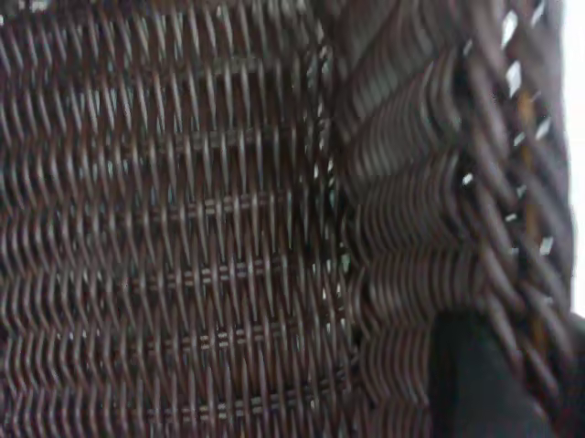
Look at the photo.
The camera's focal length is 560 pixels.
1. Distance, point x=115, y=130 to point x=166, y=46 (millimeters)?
36 mm
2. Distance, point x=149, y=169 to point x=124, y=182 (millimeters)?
10 mm
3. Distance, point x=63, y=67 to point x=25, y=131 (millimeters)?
26 mm
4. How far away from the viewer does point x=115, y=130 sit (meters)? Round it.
Its depth is about 0.20 m.
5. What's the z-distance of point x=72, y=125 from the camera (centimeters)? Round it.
About 20 cm.
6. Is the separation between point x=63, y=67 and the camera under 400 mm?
Yes.
